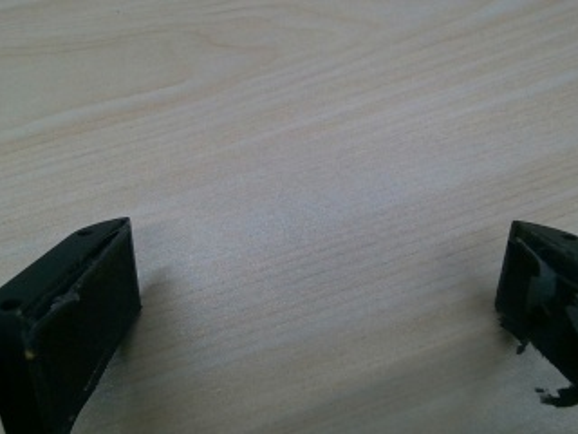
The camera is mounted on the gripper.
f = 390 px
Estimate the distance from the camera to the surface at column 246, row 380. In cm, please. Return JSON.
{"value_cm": 9.1}
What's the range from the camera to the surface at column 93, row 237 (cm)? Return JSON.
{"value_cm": 7.7}
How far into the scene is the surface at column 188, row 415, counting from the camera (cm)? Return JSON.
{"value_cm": 8.8}
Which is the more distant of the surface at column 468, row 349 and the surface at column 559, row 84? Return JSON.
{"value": "surface at column 559, row 84"}
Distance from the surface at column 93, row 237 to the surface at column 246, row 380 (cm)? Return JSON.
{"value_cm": 4.7}
